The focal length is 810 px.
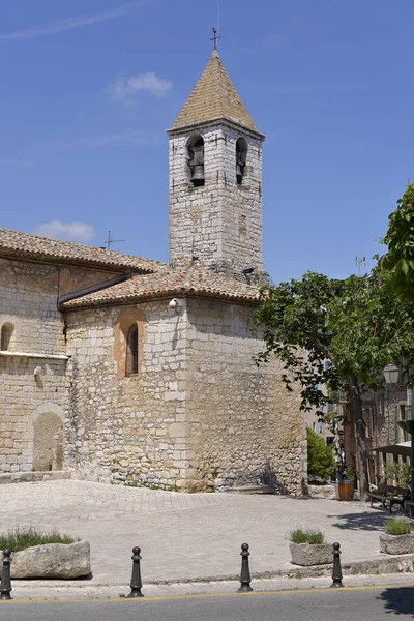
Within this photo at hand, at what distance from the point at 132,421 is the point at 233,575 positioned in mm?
11374

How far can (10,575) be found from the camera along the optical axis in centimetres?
1075

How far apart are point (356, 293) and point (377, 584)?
7.42 m

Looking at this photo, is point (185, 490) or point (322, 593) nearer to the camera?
point (322, 593)

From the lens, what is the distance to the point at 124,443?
22.5 meters

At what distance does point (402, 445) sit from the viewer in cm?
1966

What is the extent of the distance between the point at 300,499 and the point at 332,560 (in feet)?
31.2

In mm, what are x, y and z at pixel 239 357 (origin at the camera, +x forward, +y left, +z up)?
(22828, -916, -1323)

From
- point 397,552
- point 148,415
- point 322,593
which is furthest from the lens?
point 148,415

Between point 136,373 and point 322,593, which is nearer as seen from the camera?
point 322,593

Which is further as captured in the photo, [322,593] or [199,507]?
[199,507]

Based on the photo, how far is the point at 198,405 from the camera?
845 inches

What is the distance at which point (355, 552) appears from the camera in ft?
42.4

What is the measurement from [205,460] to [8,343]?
677 cm

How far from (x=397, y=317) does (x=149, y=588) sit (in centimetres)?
756

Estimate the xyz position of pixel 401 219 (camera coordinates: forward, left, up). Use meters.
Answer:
(9.26, -2.21, 1.03)

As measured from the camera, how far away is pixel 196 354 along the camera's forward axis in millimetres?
21578

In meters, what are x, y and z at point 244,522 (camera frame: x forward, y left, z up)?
(16.34, -0.76, -4.26)

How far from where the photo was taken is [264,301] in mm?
22500

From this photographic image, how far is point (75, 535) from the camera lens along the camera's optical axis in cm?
1447

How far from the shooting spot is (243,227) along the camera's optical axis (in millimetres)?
34031

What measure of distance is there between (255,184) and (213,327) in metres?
14.1

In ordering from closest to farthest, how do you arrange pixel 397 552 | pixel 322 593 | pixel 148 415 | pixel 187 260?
1. pixel 322 593
2. pixel 397 552
3. pixel 148 415
4. pixel 187 260
